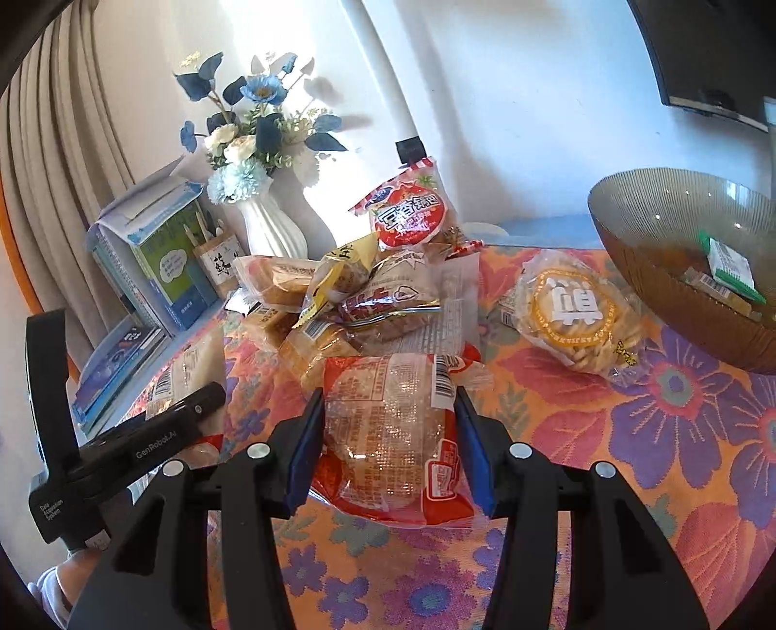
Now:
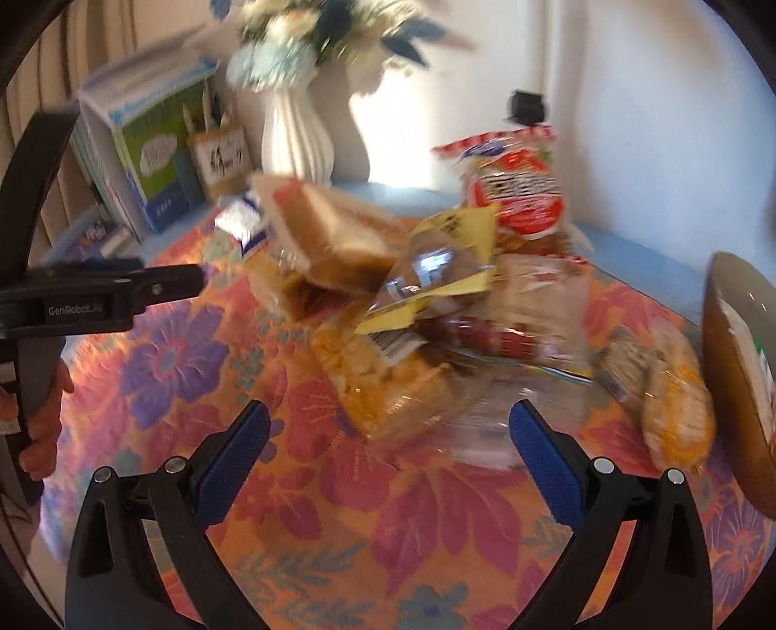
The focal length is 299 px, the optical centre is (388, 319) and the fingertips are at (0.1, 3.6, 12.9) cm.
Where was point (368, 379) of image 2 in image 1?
[303, 354]
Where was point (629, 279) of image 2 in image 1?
[544, 244]
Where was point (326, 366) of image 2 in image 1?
[286, 358]
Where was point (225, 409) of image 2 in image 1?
[234, 414]
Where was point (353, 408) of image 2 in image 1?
[296, 372]
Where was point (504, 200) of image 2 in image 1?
[395, 225]
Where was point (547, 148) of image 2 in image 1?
[428, 174]
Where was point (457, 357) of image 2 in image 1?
[356, 327]
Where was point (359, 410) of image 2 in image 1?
[298, 372]
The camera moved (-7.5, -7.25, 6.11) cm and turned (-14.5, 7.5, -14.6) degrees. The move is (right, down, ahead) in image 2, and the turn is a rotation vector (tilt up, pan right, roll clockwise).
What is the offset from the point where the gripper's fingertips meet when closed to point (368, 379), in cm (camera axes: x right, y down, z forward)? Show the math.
Same point in image 1: (303, 354)
Lens distortion: small
Corrected for the turn = (303, 354) rotated by (14.5, -7.5, 14.6) degrees = (261, 249)
Disparity in y = 249 - 379 = -130 px
Pixels from centre = 249 - 319 = -70 px
Depth = (focal length * move down - pixels from centre * move ahead) / disparity = (299 * (-7.25) - (-70) * 6.11) / (-130) = (-2167.75 - (-427.7)) / (-130) = -1740.05 / (-130) = 13.4 cm
Right of the camera = (x - centre x) * depth / focal length = (368 - 388) * 13.4 / 299 = -0.9 cm
Down from the camera = (y - centre y) * depth / focal length = (379 - 319) * 13.4 / 299 = 2.7 cm
Offset = (right, down, depth) - fingertips = (-0.9, 2.7, 13.4) - (0.1, 3.6, 12.9) = (-1.0, -0.9, 0.5) cm
Would the fingertips close on that exact spot? maybe
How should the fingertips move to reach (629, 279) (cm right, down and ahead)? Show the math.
Same point in image 1: (544, 244)
Lens distortion: too large to triangulate
Depth by eye: about 20.4 cm
Right of the camera: about 21.9 cm
Down from the camera: about -3.6 cm
Offset = (right, down, depth) - fingertips = (21.9, -3.6, 20.4) - (0.1, 3.6, 12.9) = (21.8, -7.2, 7.5) cm
Would the fingertips close on that exact spot? no
